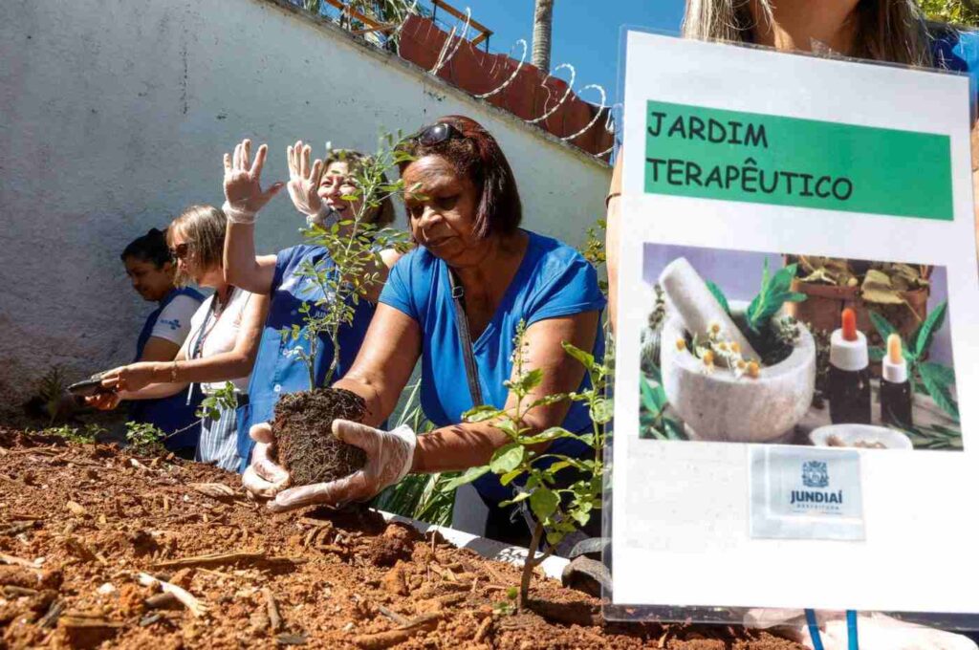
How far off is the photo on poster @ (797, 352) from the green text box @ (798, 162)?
125mm
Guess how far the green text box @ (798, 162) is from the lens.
799mm
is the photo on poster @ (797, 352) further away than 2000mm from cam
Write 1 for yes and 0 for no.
0
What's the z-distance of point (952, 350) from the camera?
795mm
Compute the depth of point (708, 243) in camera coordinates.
779mm
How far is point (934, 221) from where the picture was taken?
809mm
